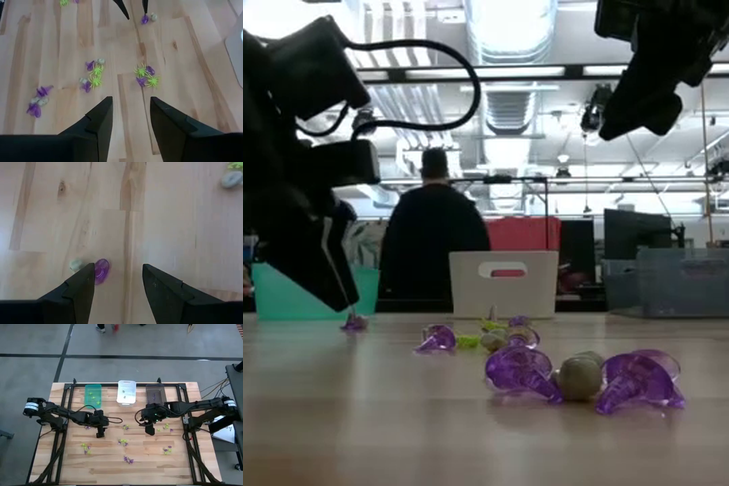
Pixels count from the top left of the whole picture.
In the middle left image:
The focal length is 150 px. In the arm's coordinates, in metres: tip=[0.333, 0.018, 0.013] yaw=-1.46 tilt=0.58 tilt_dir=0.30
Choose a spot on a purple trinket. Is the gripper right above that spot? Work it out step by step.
Purple trinket: pixel (101, 270)
Going straight down, the gripper lands at: (120, 271)
Error right in the picture ≈ -0.017 m
Error up in the picture ≈ 0.001 m
Picture right, in the arm's axes = (cos(yaw), sin(yaw)) = (cos(-1.46), sin(-1.46)) = (0.111, -0.994)
Picture up, in the arm's axes = (-sin(yaw), cos(yaw)) = (0.994, 0.111)
Move = error right * picture right + error up * picture up = -0.017 * (0.111, -0.994) + 0.001 * (0.994, 0.111) = (-0.001, 0.017) m
New position = tip + move = (0.333, 0.018) + (-0.001, 0.017) = (0.332, 0.035) m
Distance to move = sqrt((-0.001)^2 + 0.017^2) = 0.017 m
Lined up (within 0.02 m)? 0.017 < 0.02, so yes
